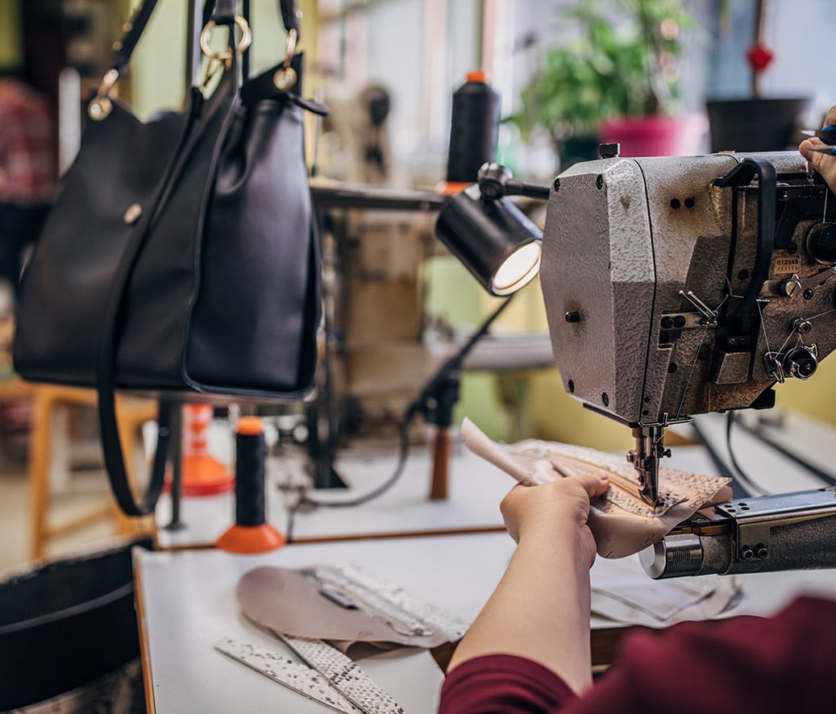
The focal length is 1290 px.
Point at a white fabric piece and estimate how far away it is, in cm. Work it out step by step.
Location: (655, 595)
Edges: (592, 588), (730, 600)
Size in pixels = sqrt((730 - 592)^2 + (600 - 588)^2) = 139 px
Actual size: about 13.7 cm
Distance from the camera = focal length * actual size / size in pixels = 1290 * 13.7 / 139 = 127.1 cm
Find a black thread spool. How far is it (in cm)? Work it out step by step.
Location: (250, 495)
Edges: (248, 417), (250, 552)
Size in pixels = sqrt((250 - 248)^2 + (552 - 417)^2) = 135 px
Actual size: about 14.3 cm
Distance from the camera = focal length * actual size / size in pixels = 1290 * 14.3 / 135 = 136.6 cm
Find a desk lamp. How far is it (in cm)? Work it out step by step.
Location: (494, 270)
Edges: (290, 537), (514, 180)
Size in pixels = sqrt((514 - 290)^2 + (537 - 180)^2) = 421 px
Actual size: about 40.0 cm
Distance from the camera = focal length * actual size / size in pixels = 1290 * 40.0 / 421 = 122.6 cm
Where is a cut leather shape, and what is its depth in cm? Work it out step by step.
Location: (622, 494)
Edges: (461, 439), (727, 499)
Size in pixels = sqrt((727 - 461)^2 + (499 - 439)^2) = 273 px
Actual size: about 24.0 cm
Distance from the camera = focal length * actual size / size in pixels = 1290 * 24.0 / 273 = 113.4 cm
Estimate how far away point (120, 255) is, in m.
1.26
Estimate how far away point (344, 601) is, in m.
1.24
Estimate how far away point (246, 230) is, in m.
1.24
